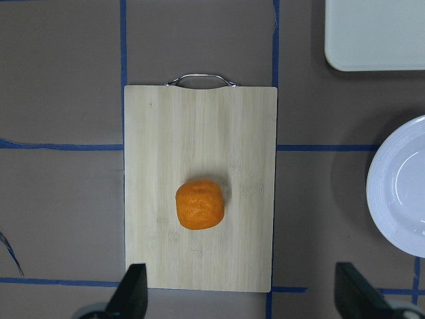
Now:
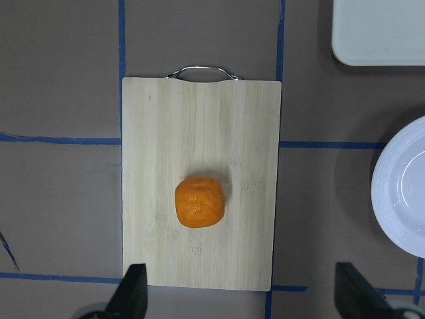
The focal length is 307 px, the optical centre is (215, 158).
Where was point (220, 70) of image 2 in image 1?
[218, 77]
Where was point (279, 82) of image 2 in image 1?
[275, 88]
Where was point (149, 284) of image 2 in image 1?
[150, 286]
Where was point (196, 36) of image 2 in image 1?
[194, 45]
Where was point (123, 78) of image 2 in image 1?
[125, 86]
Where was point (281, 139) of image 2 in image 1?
[278, 143]
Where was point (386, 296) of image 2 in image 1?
[385, 295]
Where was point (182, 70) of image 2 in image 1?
[181, 77]
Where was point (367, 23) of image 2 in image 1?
[358, 30]
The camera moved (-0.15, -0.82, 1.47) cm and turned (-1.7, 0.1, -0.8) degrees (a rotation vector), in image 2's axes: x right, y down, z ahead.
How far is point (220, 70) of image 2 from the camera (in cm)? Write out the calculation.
In image 1: (218, 77)
Lens distortion: small
With the camera's turn undone = (218, 77) rotated by (1.7, -0.1, 0.8) degrees = (219, 67)
Parallax in y = 67 - 70 = -3 px, too small to triangulate
Depth ≈ 46.5 cm
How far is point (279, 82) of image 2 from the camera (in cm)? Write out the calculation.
In image 1: (275, 88)
Lens distortion: small
With the camera's turn undone = (275, 88) rotated by (1.7, -0.1, 0.8) degrees = (276, 79)
Parallax in x = 276 - 279 = -3 px, too small to triangulate
Depth ≈ 45.8 cm
